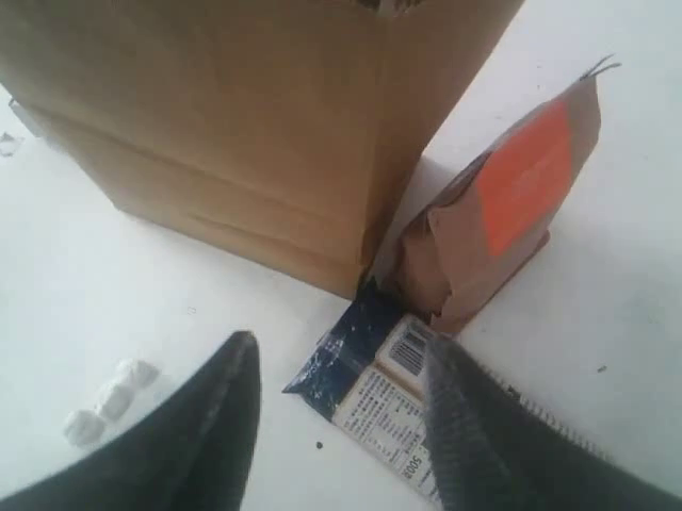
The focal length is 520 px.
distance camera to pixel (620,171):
43 centimeters.
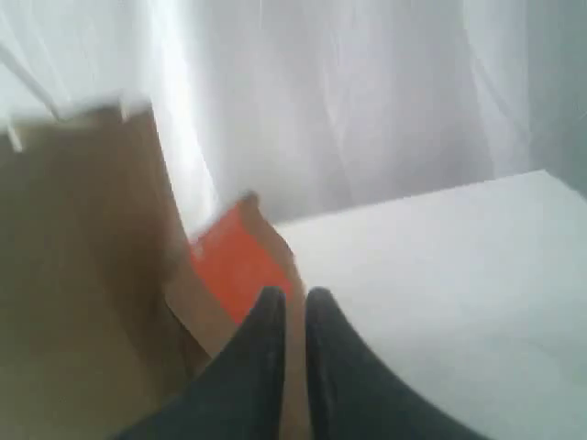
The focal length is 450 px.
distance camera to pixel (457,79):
74 centimeters.
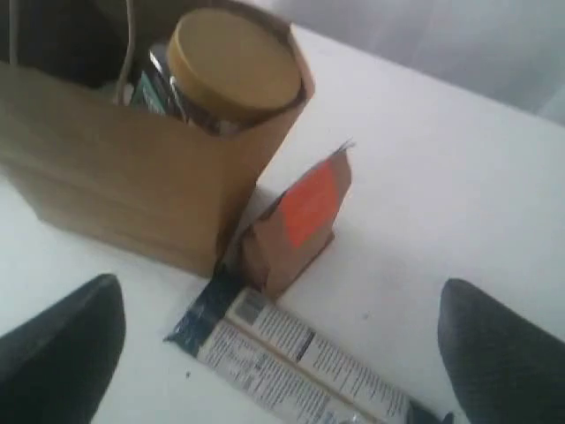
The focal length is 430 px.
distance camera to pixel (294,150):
60 centimeters.
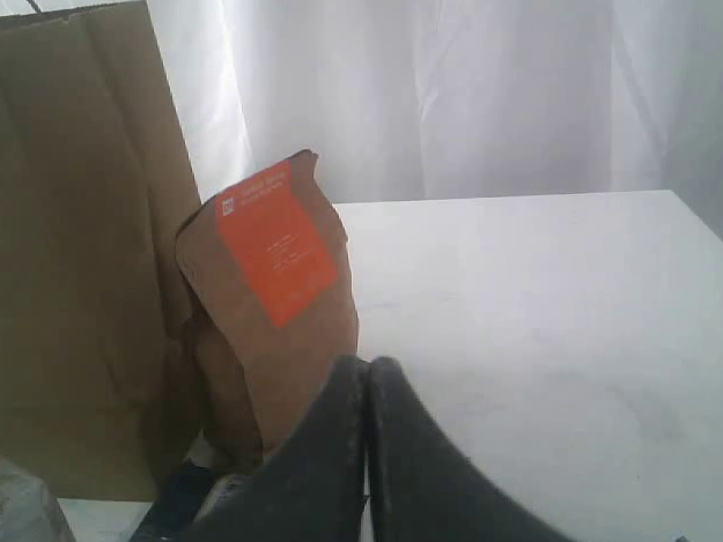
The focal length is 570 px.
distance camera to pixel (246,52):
76 centimeters.
